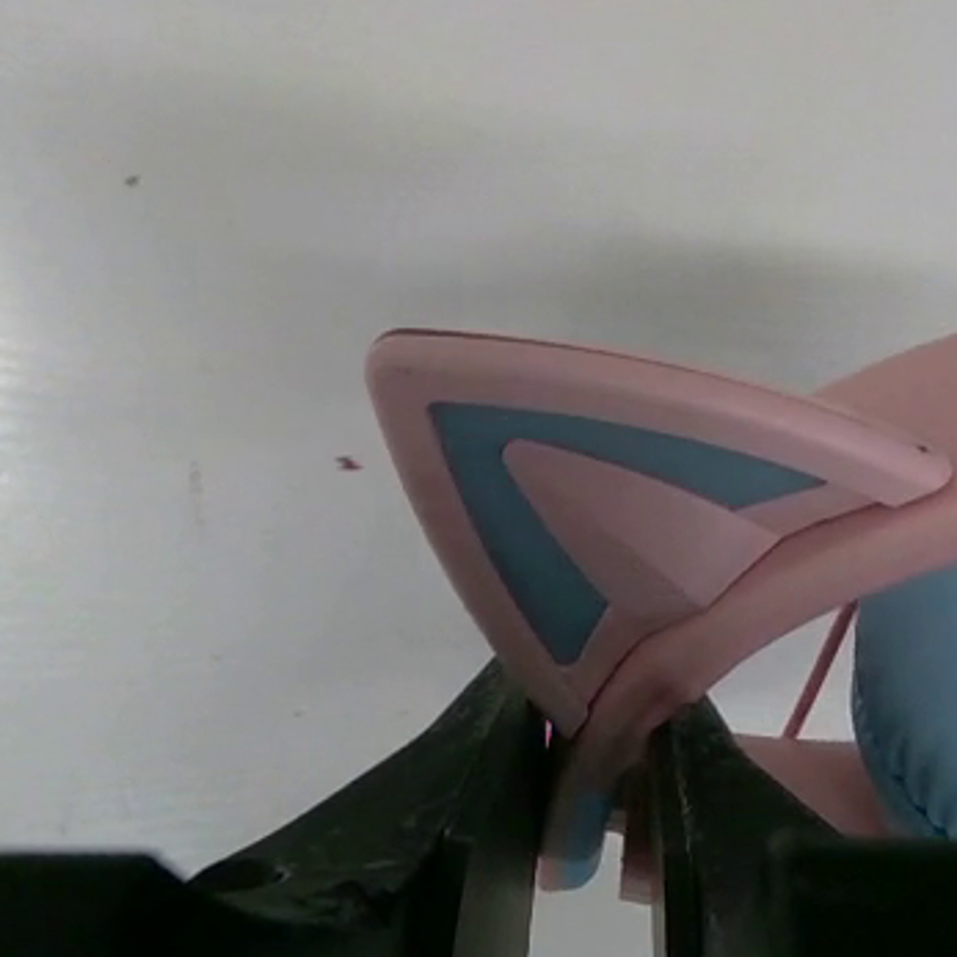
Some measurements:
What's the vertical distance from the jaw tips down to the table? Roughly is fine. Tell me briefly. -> I'd estimate 168 millimeters.
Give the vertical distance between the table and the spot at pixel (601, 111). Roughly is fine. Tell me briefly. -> Its height is 0 millimeters.
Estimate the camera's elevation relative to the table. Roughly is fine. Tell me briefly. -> The camera is at 297 millimeters.
